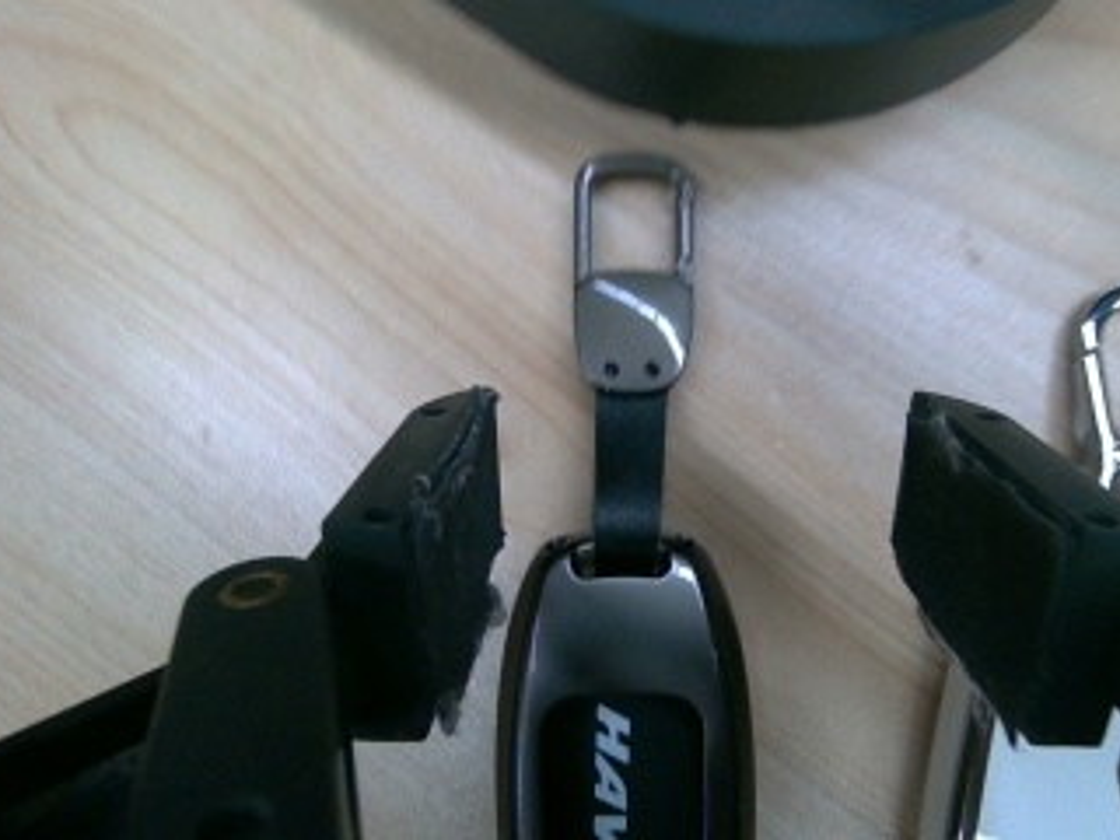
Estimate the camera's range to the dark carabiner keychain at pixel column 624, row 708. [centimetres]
The distance between the lens and the dark carabiner keychain at pixel column 624, row 708 is 11.7 centimetres.
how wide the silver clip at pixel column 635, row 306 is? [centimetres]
The silver clip at pixel column 635, row 306 is approximately 2.0 centimetres in width.
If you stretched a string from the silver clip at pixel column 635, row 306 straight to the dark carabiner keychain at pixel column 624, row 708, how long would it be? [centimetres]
The silver clip at pixel column 635, row 306 and the dark carabiner keychain at pixel column 624, row 708 sit about 6.5 centimetres from each other.
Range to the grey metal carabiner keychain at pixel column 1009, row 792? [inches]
Relative to the camera, the grey metal carabiner keychain at pixel column 1009, row 792 sits at a depth of 5.0 inches.
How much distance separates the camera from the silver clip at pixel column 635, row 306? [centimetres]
The silver clip at pixel column 635, row 306 sits 13.0 centimetres from the camera.
